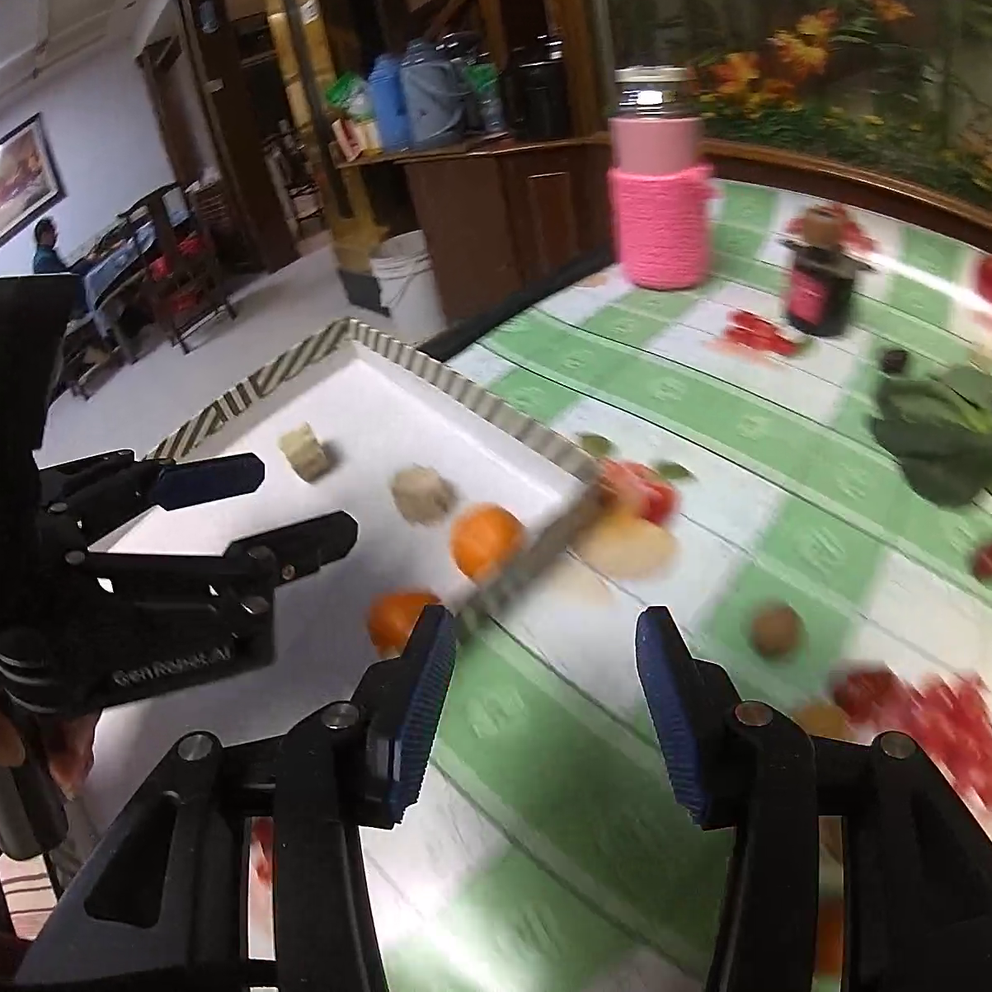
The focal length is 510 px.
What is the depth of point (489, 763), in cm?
16.8
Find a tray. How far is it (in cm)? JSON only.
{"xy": [430, 416], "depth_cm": 29.2}
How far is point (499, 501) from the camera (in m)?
0.248
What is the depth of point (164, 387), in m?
2.142
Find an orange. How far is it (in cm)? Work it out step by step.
Location: (485, 536)
Edges: (455, 564), (509, 513)
Apparent span = sqrt((509 - 455)^2 + (564 - 513)^2) = 74 px
Actual span: about 3.1 cm
Distance from the camera = focal length * actual span / apparent span = 510 * 3.1 / 74 = 21.4 cm
